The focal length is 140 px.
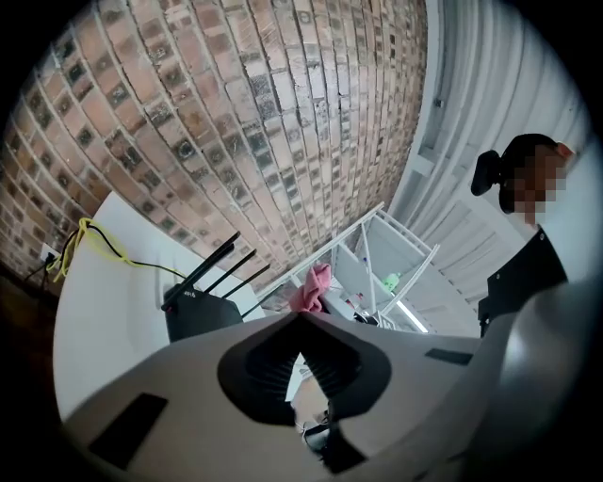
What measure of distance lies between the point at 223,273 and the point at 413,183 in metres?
2.316

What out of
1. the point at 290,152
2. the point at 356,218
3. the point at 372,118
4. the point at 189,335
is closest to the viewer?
the point at 189,335

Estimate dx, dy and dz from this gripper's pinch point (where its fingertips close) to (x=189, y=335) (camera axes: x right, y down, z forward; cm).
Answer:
(-21.8, 13.1, 8.7)

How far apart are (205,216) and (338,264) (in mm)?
1248

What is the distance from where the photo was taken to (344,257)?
1.164 meters

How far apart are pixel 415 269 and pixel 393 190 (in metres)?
0.824

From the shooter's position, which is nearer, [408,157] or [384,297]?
[384,297]

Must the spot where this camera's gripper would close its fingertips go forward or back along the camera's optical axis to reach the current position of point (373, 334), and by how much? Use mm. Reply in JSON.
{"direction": "back", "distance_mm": 47}

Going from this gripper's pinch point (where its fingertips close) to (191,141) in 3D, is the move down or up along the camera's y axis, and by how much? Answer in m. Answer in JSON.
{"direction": "up", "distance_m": 0.296}

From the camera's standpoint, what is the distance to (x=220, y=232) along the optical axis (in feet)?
1.646

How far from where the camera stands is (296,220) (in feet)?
2.370

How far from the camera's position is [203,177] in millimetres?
343

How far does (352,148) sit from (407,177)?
1.223 metres

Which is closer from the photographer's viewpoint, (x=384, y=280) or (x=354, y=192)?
(x=354, y=192)

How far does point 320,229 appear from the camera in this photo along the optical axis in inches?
36.55

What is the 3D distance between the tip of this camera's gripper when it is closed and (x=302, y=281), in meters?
1.375

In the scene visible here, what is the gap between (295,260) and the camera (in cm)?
100.8

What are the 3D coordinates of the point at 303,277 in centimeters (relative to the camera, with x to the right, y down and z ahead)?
(3.0, 38.7, 138.0)

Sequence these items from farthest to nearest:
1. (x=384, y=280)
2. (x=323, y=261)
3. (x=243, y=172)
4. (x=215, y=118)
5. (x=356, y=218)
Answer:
(x=323, y=261)
(x=356, y=218)
(x=384, y=280)
(x=243, y=172)
(x=215, y=118)

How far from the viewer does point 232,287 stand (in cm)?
61.4

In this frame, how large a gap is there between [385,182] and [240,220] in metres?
1.170

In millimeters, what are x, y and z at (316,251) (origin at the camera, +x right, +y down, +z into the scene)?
(111, 99, 1026)

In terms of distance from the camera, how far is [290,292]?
1.466 meters

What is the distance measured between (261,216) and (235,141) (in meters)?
0.303

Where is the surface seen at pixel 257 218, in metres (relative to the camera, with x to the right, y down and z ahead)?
(-0.177, -0.080, 0.566)

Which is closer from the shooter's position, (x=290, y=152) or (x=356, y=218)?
(x=290, y=152)

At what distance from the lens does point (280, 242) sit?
2.502 ft
